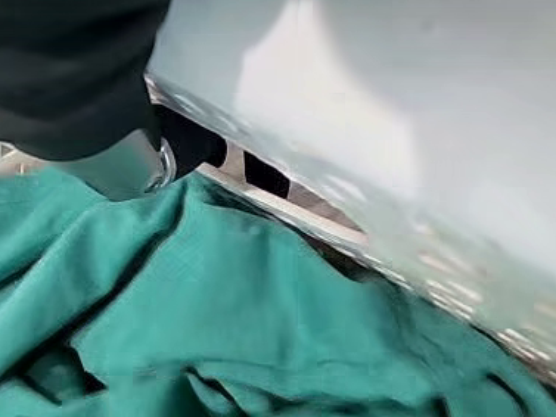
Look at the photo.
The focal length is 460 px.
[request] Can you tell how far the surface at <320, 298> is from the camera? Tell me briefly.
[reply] The scene depth at the surface at <320, 298> is 123 millimeters.
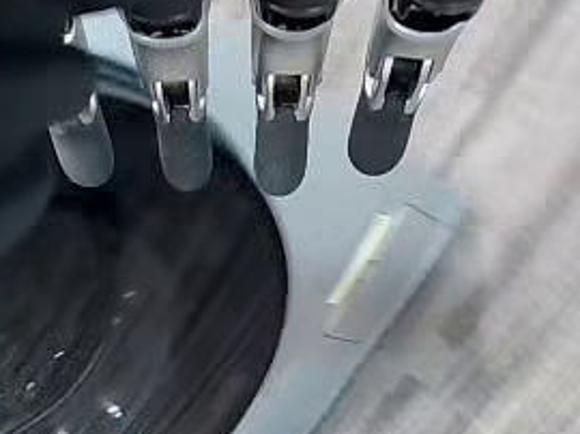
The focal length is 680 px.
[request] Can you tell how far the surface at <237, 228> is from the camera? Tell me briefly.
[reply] The scene depth at the surface at <237, 228> is 448 millimeters.
